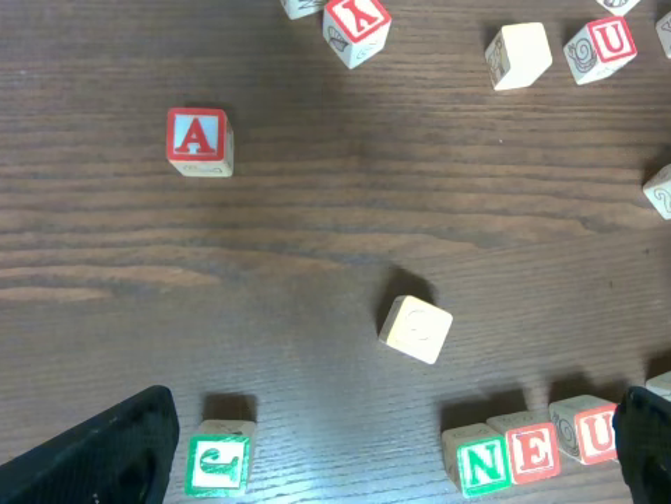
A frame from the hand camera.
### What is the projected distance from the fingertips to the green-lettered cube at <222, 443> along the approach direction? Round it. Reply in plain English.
9 centimetres more.

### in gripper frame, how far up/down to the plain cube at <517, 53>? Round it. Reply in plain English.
Move 6 centimetres up.

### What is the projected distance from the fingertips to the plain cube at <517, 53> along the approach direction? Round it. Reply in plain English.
24 centimetres more.

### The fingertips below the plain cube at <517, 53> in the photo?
Yes.

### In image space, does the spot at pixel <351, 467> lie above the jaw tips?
No.

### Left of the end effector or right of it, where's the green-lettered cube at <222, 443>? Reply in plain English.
Left, I think.

